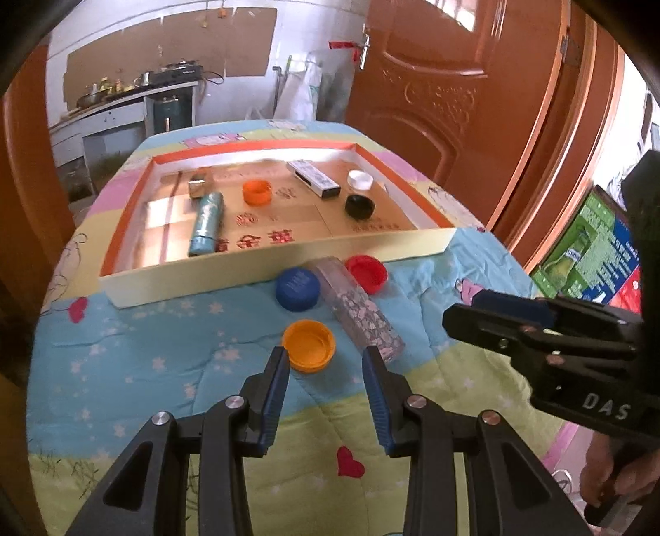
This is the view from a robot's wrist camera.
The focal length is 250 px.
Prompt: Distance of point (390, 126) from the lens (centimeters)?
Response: 76.1

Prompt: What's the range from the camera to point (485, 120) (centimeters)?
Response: 43.8

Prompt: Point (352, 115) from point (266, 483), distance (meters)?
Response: 1.209

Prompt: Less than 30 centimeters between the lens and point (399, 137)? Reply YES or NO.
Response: NO

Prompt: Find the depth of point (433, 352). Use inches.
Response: 6.3

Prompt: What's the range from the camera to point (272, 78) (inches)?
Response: 57.6

